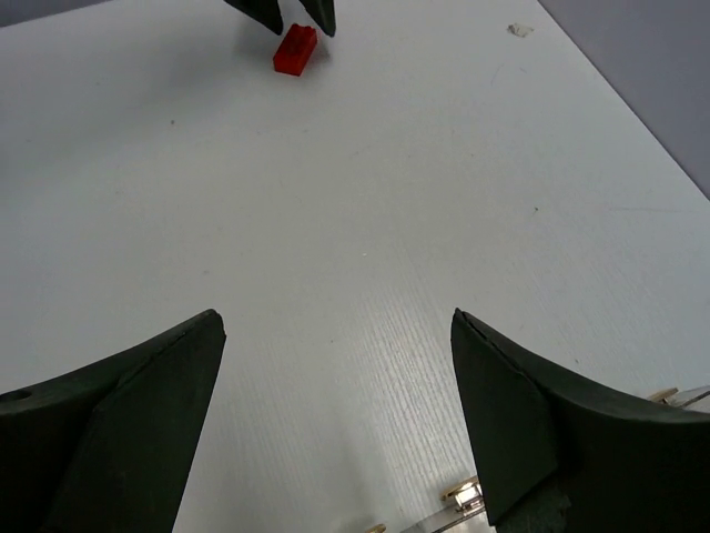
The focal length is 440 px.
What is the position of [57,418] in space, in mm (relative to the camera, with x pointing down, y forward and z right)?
(22, 67, -46)

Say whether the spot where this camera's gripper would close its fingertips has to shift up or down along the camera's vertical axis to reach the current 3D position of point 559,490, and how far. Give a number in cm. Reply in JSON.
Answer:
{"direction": "down", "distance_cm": 2.0}

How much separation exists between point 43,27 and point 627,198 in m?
0.742

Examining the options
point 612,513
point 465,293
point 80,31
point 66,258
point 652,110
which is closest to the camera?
point 612,513

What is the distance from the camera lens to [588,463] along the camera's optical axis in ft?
0.208

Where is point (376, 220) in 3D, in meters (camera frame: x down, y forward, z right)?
(-0.052, 0.433, 0.021)

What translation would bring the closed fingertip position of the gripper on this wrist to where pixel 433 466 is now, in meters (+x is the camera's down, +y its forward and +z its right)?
(0.136, 0.191, 0.068)

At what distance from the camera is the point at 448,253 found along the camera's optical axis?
16.36 inches

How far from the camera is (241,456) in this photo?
1.136ft

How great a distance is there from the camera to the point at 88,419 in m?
0.074

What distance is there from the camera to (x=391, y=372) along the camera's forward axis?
0.371 metres

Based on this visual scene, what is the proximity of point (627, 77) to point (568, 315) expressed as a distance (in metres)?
0.296

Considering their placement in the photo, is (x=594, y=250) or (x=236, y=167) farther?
(x=236, y=167)

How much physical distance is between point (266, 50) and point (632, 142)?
0.438 metres

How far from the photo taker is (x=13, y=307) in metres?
0.404

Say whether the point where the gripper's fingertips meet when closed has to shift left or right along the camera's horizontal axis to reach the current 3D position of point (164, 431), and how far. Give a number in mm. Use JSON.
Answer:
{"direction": "left", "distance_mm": 40}

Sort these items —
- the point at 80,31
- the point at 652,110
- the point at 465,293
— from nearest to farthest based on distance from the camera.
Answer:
the point at 465,293, the point at 652,110, the point at 80,31

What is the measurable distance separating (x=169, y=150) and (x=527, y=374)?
0.481 m

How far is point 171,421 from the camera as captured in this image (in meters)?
0.107

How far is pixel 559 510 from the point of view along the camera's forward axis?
7.4 centimetres

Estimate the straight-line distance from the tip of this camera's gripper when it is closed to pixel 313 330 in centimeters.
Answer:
24.3

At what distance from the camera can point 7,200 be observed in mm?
455

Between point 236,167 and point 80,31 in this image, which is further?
point 80,31

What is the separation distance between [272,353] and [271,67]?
0.353 meters

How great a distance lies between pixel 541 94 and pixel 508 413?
1.634ft

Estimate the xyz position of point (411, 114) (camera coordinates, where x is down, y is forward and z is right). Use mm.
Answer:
(-178, 488, 63)
